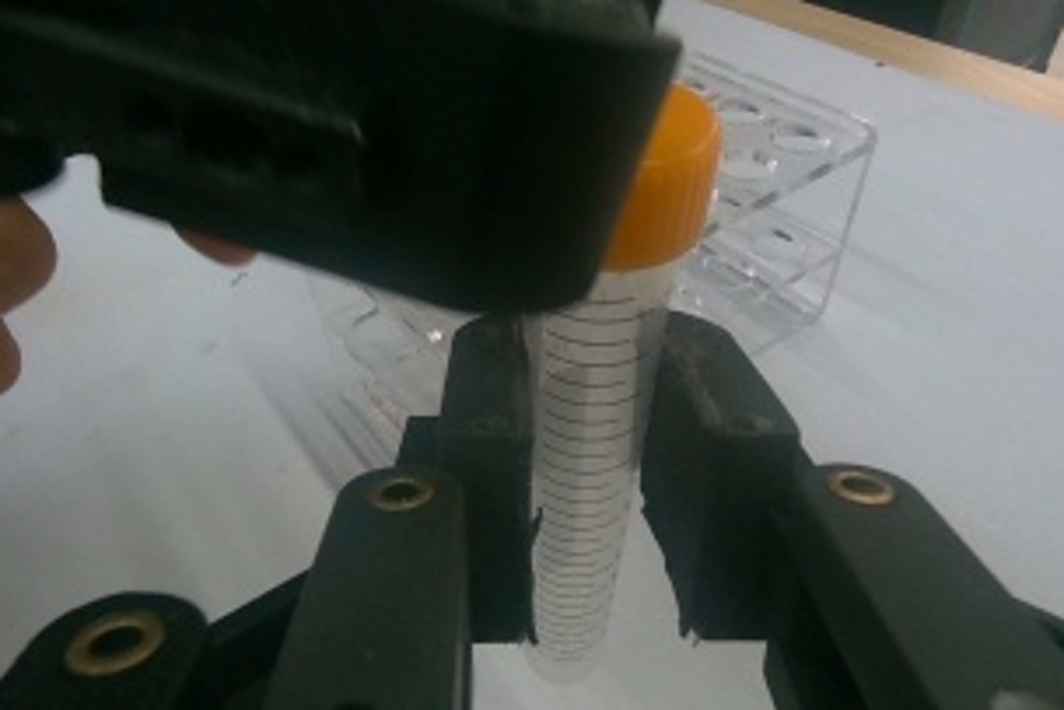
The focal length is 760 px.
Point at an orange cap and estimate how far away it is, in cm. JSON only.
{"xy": [663, 218], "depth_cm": 7.0}
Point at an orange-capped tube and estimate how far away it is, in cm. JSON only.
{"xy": [596, 337], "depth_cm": 8.1}
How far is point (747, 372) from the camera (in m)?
0.087
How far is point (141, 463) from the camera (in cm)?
24.1
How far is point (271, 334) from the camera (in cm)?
28.2
